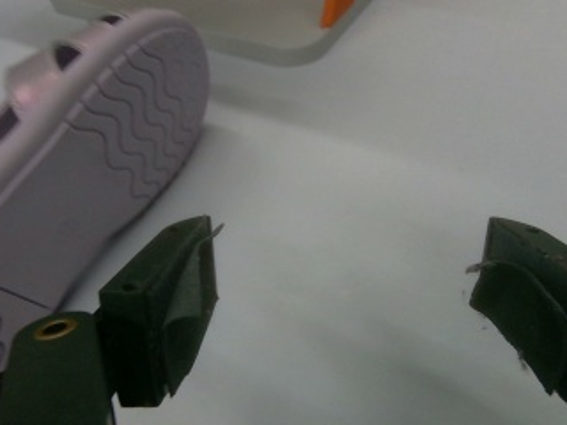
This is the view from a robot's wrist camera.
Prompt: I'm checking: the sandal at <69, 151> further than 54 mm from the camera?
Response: Yep.

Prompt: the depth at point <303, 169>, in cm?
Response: 19 cm.

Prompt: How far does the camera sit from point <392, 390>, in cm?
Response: 12 cm.

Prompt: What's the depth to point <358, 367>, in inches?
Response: 5 in.

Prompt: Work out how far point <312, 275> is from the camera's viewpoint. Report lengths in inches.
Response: 6 in.

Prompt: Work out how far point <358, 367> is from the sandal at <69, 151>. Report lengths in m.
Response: 0.12 m.

